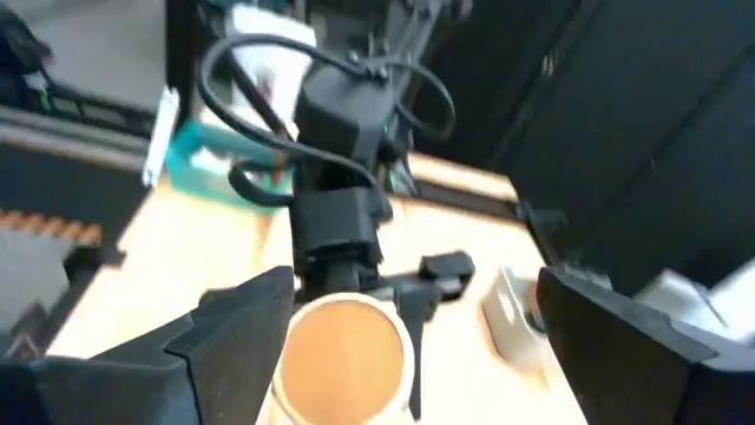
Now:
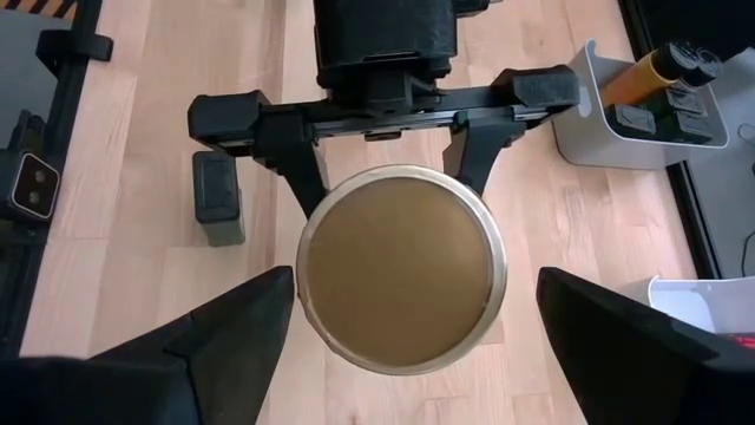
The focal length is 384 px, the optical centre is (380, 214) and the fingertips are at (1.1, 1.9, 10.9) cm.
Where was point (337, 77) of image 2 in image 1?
[307, 264]
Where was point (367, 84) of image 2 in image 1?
[328, 271]
